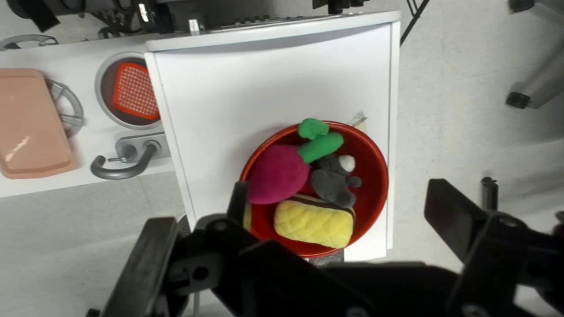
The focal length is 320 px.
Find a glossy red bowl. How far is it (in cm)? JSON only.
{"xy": [372, 189], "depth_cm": 35.2}
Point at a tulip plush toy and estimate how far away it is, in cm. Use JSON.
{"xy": [280, 173], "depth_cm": 31.2}
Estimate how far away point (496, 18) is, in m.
1.195
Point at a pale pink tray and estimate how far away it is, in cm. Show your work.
Pixel: (33, 123)
Endpoints: (38, 71), (38, 178)
Size in the image = 178 - 71 = 107 px
Real size: about 22.5 cm
Distance = focal length * real size / size in the image = 320 * 22.5 / 107 = 67.3 cm
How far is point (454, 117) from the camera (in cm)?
133.5
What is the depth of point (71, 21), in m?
0.979
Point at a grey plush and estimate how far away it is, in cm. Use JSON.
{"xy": [332, 187], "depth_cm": 33.2}
